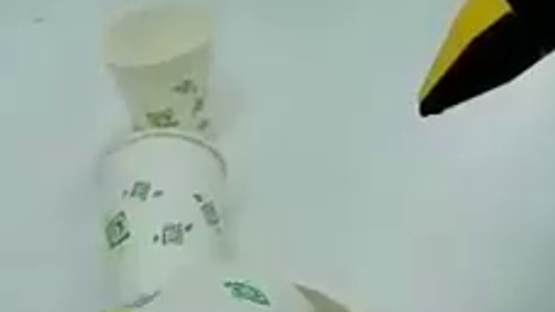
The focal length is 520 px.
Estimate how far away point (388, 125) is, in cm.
35.4
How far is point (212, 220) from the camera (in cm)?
24.9
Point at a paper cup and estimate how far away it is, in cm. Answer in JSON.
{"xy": [157, 45], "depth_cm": 29.4}
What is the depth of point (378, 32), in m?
0.440
